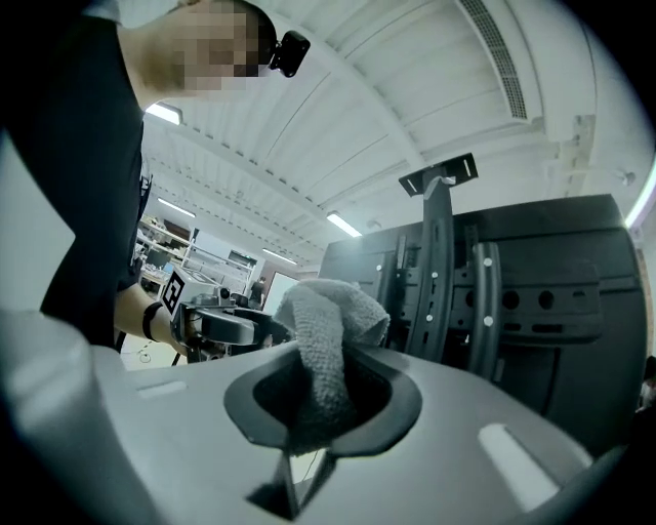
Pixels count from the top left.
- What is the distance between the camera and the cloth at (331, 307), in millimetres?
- 96 millimetres.
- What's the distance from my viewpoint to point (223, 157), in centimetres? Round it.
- 166 centimetres.
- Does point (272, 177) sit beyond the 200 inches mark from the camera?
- Nope.
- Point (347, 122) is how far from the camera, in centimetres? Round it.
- 116 centimetres.
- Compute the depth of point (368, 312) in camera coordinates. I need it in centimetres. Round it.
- 10 centimetres.
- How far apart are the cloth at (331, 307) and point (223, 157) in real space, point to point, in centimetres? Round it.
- 259 centimetres.
